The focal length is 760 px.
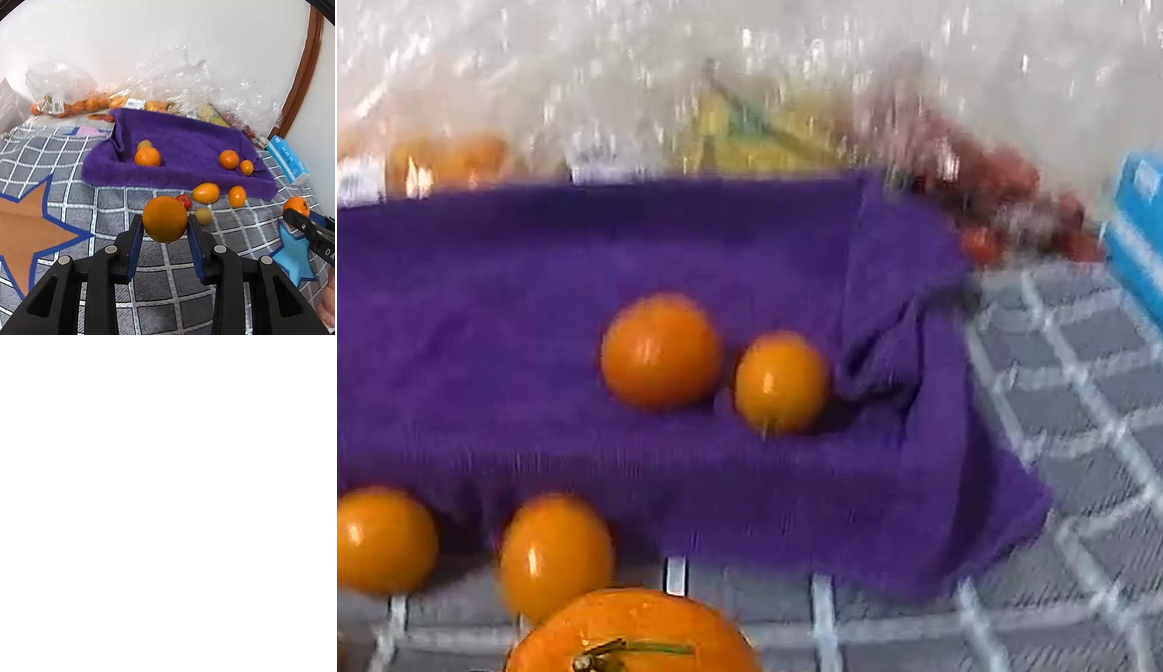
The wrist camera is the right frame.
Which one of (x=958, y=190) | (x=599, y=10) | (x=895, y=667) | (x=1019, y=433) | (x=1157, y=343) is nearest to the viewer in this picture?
(x=895, y=667)

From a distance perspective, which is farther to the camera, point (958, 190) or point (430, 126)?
point (430, 126)

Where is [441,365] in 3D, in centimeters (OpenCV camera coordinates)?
(-12.6, 0.9, 29.7)

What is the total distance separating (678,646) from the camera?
0.096 metres

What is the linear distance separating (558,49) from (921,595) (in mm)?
368

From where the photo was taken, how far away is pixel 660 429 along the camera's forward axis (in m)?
0.259

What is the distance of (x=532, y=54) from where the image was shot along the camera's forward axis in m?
0.429

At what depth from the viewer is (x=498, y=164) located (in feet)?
1.429

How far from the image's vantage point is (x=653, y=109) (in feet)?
1.351

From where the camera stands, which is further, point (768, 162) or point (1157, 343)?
point (768, 162)

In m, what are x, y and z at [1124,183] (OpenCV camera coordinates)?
(0.184, -0.083, 0.341)

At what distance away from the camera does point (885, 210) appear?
1.123ft

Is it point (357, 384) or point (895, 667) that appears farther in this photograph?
point (357, 384)

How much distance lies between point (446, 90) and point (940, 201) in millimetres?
295

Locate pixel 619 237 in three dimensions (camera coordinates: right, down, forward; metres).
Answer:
(-0.063, -0.050, 0.374)

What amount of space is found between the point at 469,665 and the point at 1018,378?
0.229 metres

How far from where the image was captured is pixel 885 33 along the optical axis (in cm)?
43.9

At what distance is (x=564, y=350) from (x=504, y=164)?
0.586ft

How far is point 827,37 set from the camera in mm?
414

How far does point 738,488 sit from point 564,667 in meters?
0.115

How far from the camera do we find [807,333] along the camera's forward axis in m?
0.311

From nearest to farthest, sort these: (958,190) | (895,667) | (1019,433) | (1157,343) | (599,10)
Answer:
1. (895,667)
2. (1019,433)
3. (1157,343)
4. (958,190)
5. (599,10)

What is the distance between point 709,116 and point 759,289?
123mm
